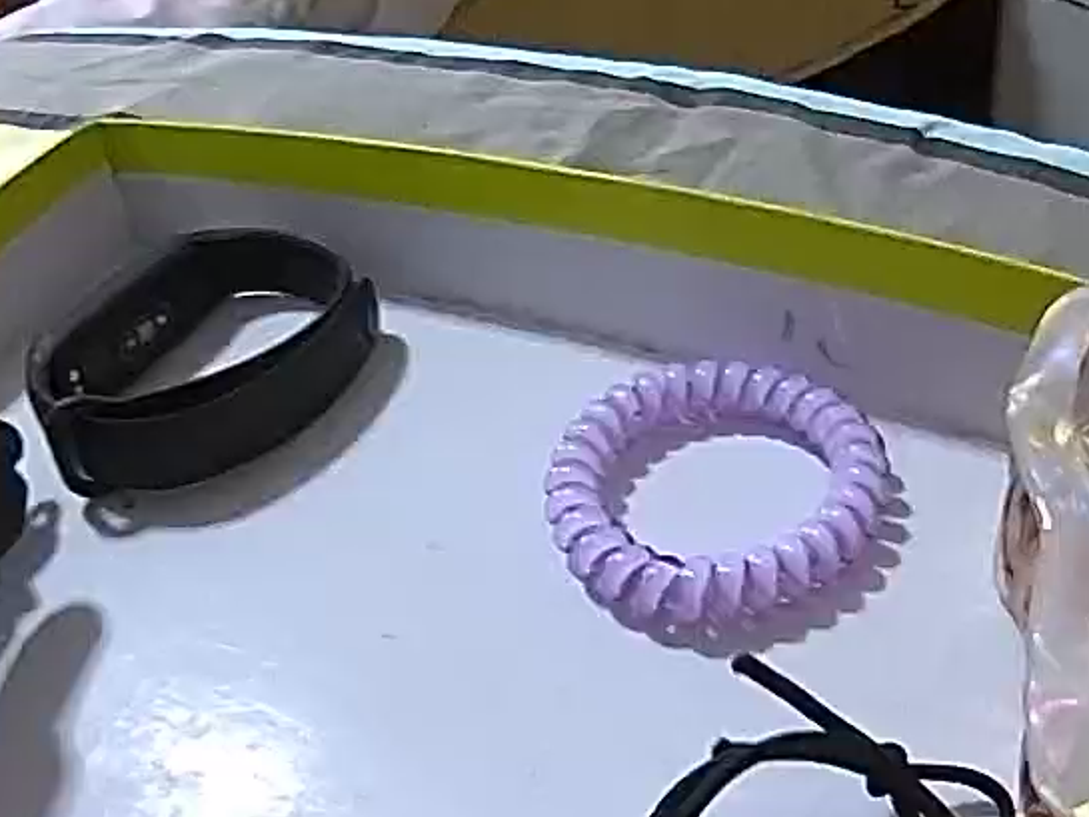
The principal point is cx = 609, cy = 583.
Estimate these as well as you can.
**Camera-frame coordinates of the purple coil (x right, y down, z forward), in centimeters?**
(0.7, 0.1, 17.2)

**quick one: x, y, z of the black wristband from the camera in centimeters? axes x right, y down, z forward.**
(-6.7, -2.6, 19.2)

